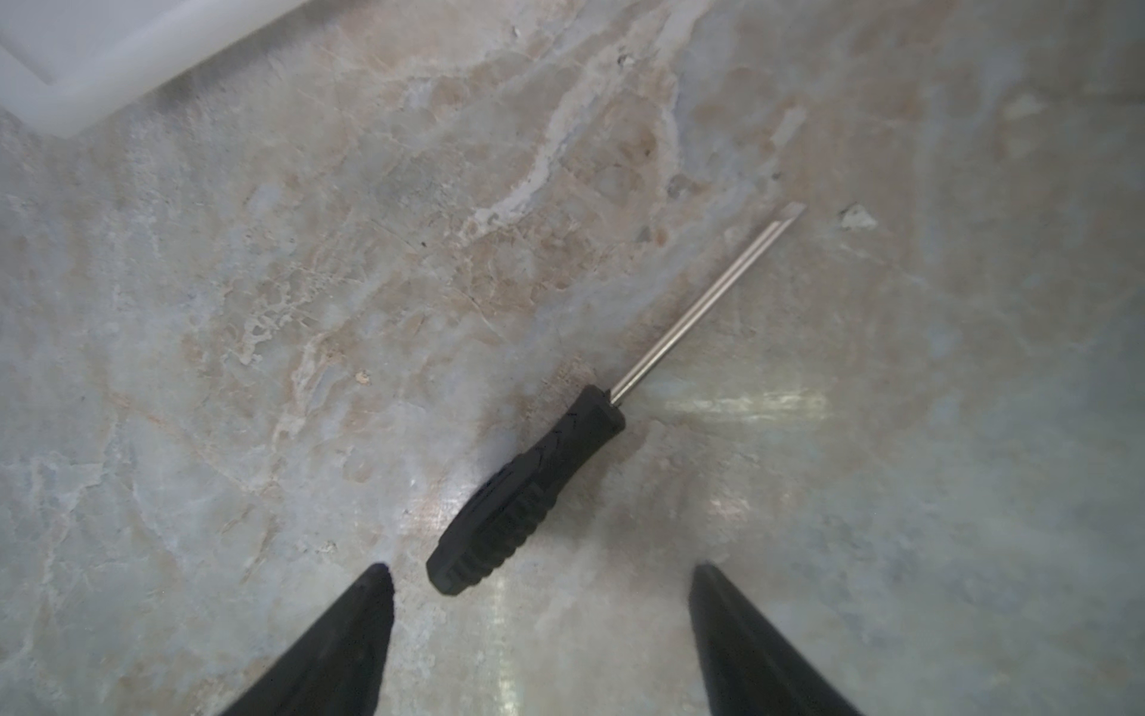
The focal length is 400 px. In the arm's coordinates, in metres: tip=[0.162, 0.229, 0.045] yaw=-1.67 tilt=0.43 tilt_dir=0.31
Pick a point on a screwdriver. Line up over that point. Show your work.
Screwdriver: pixel (526, 490)
Where the gripper would land: (578, 521)
Offset right in the image ≈ -0.013 m
Offset up in the image ≈ 0.014 m
Image right, in the arm's axes = (cos(yaw), sin(yaw)) = (cos(-1.67), sin(-1.67)) = (-0.099, -0.995)
Image up, in the arm's axes = (-sin(yaw), cos(yaw)) = (0.995, -0.099)
Move = offset right · image right + offset up · image up = -0.013 · (-0.099, -0.995) + 0.014 · (0.995, -0.099) = (0.015, 0.012) m
Target = tip + move = (0.162, 0.229) + (0.015, 0.012) = (0.177, 0.241) m
Distance to move = √(0.015² + 0.012²) = 0.019 m
Lined up to begin with (within 0.02 m)? 0.019 < 0.02, so yes
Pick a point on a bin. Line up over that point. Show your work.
Bin: pixel (93, 67)
Where the gripper would land: (578, 521)
Offset right in the image ≈ -0.128 m
Offset up in the image ≈ 0.121 m
Image right, in the arm's axes = (cos(yaw), sin(yaw)) = (cos(-1.67), sin(-1.67)) = (-0.099, -0.995)
Image up, in the arm's axes = (-sin(yaw), cos(yaw)) = (0.995, -0.099)
Move = offset right · image right + offset up · image up = -0.128 · (-0.099, -0.995) + 0.121 · (0.995, -0.099) = (0.133, 0.115) m
Target = tip + move = (0.162, 0.229) + (0.133, 0.115) = (0.295, 0.344) m
Distance to move = √(0.133² + 0.115²) = 0.176 m
Lined up to begin with (within 0.02 m)? 0.176 ≥ 0.02, so no
